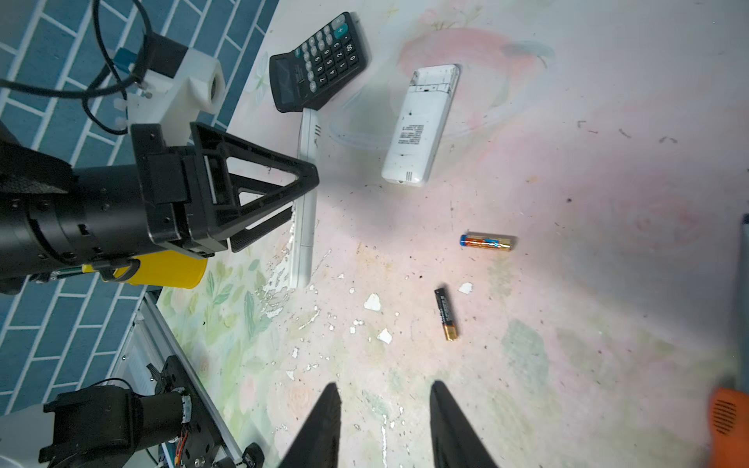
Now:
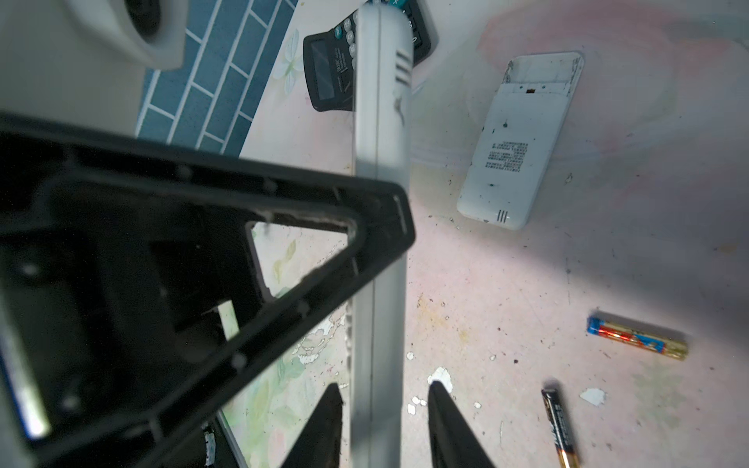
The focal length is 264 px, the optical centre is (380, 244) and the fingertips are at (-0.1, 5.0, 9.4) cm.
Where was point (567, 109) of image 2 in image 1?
[448, 101]
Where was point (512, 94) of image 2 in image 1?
[415, 93]
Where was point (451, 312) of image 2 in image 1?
[379, 252]
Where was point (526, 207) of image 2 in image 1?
[423, 168]
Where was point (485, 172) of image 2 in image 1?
[398, 147]
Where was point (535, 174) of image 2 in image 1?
[428, 144]
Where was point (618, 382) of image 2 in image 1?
[479, 275]
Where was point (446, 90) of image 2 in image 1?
[377, 93]
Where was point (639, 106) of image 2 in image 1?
[489, 98]
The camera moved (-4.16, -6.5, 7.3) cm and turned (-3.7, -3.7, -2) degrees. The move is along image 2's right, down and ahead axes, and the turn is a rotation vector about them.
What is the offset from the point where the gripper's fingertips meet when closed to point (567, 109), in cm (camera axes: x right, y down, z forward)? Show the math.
Same point in image 1: (448, 101)
Lens distortion: small
With the camera's turn undone = (448, 101) rotated by (3.7, 3.7, 2) degrees = (475, 78)
Parallax in x = 475 - 567 = -92 px
Pixels from centre = 475 - 380 = 95 px
Depth = (focal length * move right - pixels from centre * move ahead) / parallax = (264 * (-4.16) - 95 * 7.3) / (-92) = (-1098.24 - 693.5) / (-92) = -1791.74 / (-92) = 19.5 cm
Right of the camera ~ 13.7 cm
Down from the camera ~ -9.5 cm
From the fingertips = (right, down, depth) - fingertips = (13.7, -9.5, 19.5) - (-0.1, 5.0, 9.4) = (13.8, -14.5, 10.1) cm
Between the fingers? no
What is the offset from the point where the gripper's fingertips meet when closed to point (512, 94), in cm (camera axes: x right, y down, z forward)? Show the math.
Same point in image 1: (415, 93)
Lens distortion: small
With the camera's turn undone = (415, 93) rotated by (3.7, 3.7, 2) degrees = (440, 69)
Parallax in x = 440 - 512 = -72 px
Pixels from centre = 440 - 380 = 60 px
Depth = (focal length * move right - pixels from centre * move ahead) / parallax = (264 * (-4.16) - 60 * 7.3) / (-72) = (-1098.24 - 438) / (-72) = -1536.24 / (-72) = 21.3 cm
Right of the camera ~ 10.7 cm
Down from the camera ~ -11.4 cm
From the fingertips = (right, down, depth) - fingertips = (10.7, -11.4, 21.3) - (-0.1, 5.0, 9.4) = (10.8, -16.4, 11.9) cm
Between the fingers? no
